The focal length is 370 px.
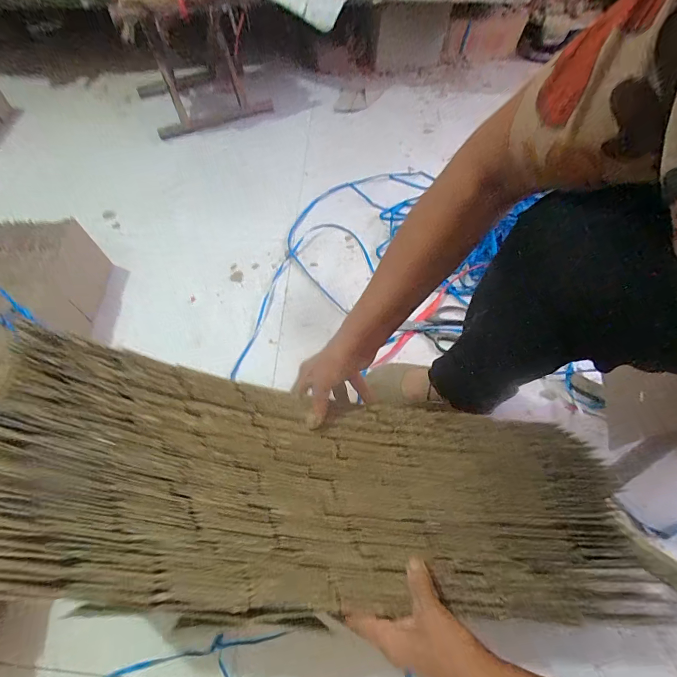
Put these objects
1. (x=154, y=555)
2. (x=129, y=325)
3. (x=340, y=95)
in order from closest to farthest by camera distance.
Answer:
(x=154, y=555) < (x=129, y=325) < (x=340, y=95)

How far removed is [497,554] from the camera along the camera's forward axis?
1.367 ft

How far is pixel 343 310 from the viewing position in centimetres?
76.2

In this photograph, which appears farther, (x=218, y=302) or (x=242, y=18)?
(x=242, y=18)

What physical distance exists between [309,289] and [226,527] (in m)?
0.52

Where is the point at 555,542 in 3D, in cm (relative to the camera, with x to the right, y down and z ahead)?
(23.7, 22.7, 43.1)

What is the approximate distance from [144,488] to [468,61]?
1590mm

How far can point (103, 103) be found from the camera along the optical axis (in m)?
1.05

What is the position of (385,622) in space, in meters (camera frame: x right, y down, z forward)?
(0.041, 0.259, 0.339)

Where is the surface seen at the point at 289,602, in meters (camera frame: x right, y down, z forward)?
(-0.047, 0.244, 0.338)

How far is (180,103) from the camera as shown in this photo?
3.593ft

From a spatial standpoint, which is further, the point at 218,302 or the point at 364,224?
the point at 364,224

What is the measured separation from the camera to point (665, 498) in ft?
2.18

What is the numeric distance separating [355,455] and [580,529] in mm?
266

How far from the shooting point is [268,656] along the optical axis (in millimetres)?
480

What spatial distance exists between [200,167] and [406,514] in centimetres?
125.5

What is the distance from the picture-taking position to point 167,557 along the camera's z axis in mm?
344

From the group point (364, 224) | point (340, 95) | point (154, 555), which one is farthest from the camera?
point (340, 95)

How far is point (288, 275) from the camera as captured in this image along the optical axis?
0.81 metres

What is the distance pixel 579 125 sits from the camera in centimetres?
23.6

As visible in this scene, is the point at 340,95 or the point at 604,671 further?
the point at 340,95

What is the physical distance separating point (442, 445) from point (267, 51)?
1.32 meters

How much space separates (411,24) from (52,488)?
148.2 cm
